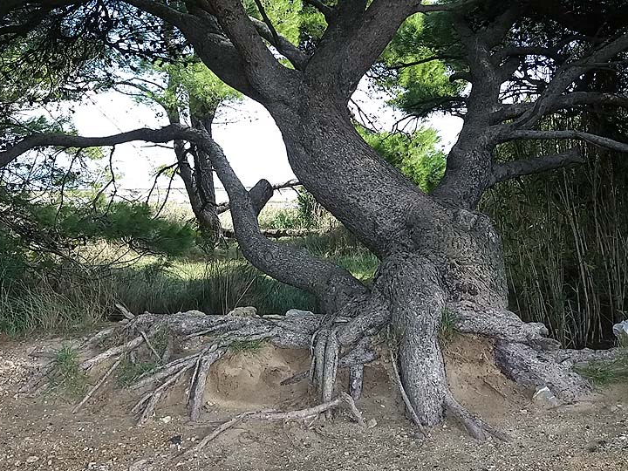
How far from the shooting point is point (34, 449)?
2547mm

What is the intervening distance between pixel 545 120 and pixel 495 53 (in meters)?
0.86

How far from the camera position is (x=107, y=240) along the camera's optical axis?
4482 mm

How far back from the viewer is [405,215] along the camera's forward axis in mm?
3482

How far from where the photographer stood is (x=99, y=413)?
113 inches

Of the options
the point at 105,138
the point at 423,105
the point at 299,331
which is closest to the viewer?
the point at 299,331

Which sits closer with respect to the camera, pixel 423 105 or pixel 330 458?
pixel 330 458

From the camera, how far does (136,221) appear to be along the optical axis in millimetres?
4414

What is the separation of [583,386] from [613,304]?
196cm

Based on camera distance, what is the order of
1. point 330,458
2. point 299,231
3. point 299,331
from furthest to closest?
point 299,231
point 299,331
point 330,458

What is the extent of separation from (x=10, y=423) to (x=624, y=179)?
12.7 ft

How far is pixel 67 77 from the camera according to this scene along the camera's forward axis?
5.32m

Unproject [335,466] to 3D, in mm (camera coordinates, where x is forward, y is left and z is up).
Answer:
(2391, -73, -793)

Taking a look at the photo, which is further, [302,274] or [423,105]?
[423,105]

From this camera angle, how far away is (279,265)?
3.88 metres

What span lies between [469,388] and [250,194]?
1919 millimetres

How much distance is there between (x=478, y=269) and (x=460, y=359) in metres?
0.48

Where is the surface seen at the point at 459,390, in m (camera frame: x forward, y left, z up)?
(2.95, -0.61, -0.65)

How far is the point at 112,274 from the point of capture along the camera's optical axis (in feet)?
16.8

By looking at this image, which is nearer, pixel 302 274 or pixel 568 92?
pixel 302 274

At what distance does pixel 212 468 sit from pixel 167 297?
3.17 metres

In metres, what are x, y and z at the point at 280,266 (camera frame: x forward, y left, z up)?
(3.87, 0.19, -0.17)

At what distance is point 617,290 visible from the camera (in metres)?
4.55
